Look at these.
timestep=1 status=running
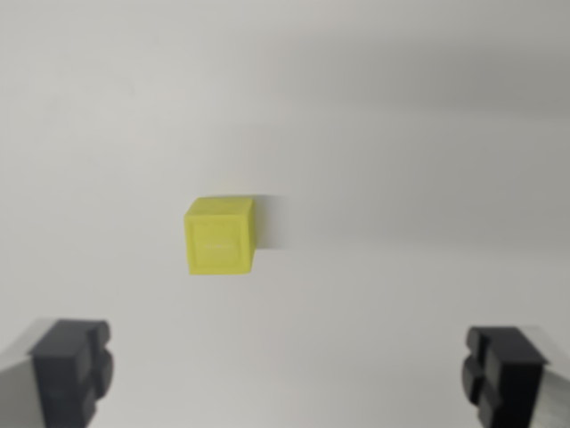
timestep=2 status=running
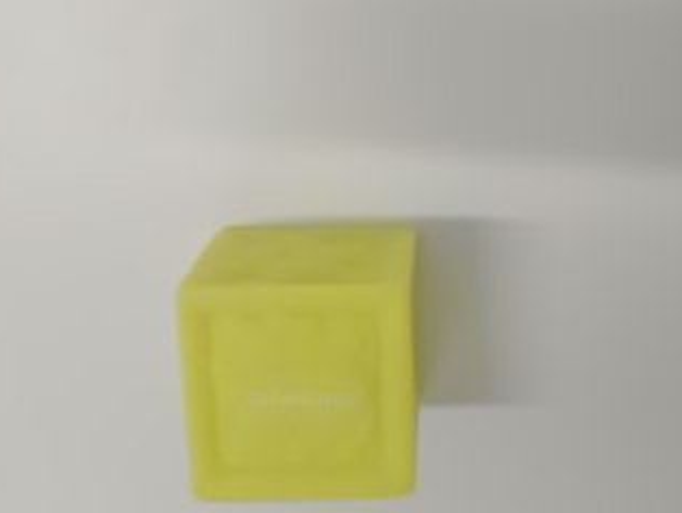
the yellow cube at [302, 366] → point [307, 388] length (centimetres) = 0.5
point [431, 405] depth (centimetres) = 31.0
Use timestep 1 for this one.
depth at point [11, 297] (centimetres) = 45.7
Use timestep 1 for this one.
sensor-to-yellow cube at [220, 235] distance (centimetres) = 38.0
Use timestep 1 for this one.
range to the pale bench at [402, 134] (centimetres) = 40.8
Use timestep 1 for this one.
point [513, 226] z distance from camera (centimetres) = 43.0
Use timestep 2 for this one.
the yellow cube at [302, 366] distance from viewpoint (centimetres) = 25.4
